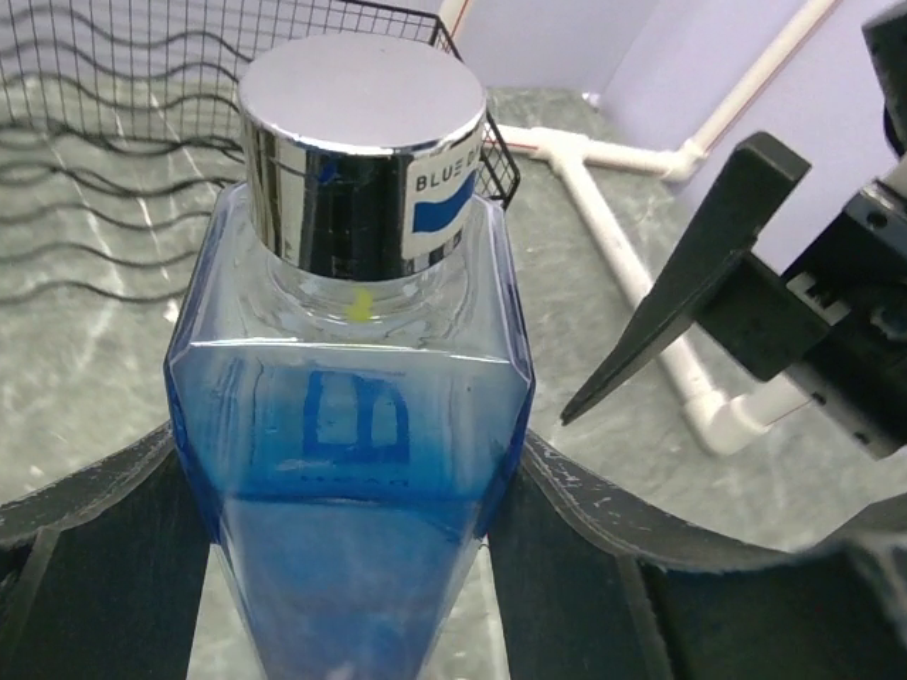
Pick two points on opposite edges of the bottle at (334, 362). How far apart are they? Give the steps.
Actual size ≈ 5.8 cm
Edge pixels: (168, 390), (524, 331)
Size in the image = √((524 - 168)² + (390 - 331)²) = 361 px
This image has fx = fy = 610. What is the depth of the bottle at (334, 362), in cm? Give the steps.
Distance = focal length · actual size / size in the image = 610 · 5.8 / 361 = 9.8 cm
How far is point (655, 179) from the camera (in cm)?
74.9
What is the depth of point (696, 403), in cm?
49.9
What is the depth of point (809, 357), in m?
0.234
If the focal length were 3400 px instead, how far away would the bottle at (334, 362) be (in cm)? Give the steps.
Distance = focal length · actual size / size in the image = 3400 · 5.8 / 361 = 54.6 cm
